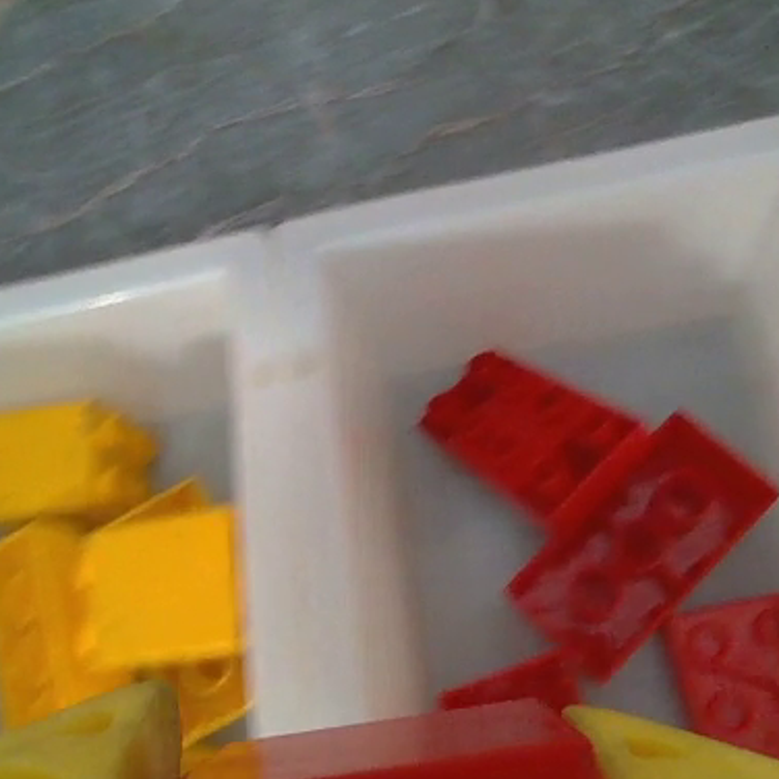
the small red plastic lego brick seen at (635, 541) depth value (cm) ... 20.0
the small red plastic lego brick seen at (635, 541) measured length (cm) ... 6.3
